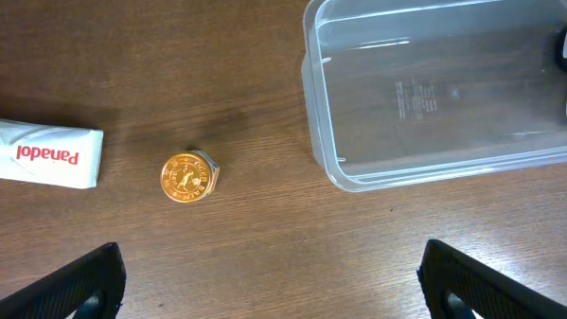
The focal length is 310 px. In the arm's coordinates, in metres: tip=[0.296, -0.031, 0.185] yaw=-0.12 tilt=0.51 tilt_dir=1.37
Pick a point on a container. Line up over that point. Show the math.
Container: at (437, 85)
Going straight down, the gripper lands at: (265, 196)
Gap right in the picture ≈ 0.170 m
Gap up in the picture ≈ 0.109 m
Picture right, in the arm's axes = (cos(yaw), sin(yaw)) = (cos(-0.12), sin(-0.12)) = (0.993, -0.120)
Picture up, in the arm's axes = (-sin(yaw), cos(yaw)) = (0.120, 0.993)
Move = gap right × picture right + gap up × picture up = 0.170 × (0.993, -0.120) + 0.109 × (0.120, 0.993) = (0.182, 0.088) m
Goal = tip + move = (0.296, -0.031) + (0.182, 0.088) = (0.478, 0.057) m
Length of the move = √(0.182² + 0.088²) = 0.202 m
Already lined up (within 0.02 m)? 0.202 ≥ 0.02, so no
